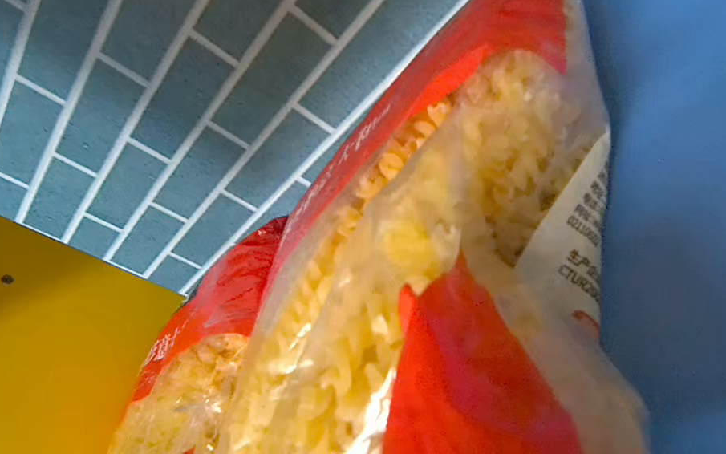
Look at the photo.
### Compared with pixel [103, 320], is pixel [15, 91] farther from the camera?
yes

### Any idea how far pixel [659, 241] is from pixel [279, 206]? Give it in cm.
40.6 centimetres

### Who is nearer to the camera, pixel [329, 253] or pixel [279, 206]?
pixel [329, 253]

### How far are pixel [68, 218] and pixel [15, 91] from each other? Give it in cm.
14.6 centimetres

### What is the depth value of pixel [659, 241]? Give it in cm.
13.2 centimetres

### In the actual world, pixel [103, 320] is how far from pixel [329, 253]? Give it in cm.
27.0 centimetres

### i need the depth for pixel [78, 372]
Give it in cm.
35.1 centimetres

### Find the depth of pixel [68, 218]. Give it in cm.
56.3 centimetres

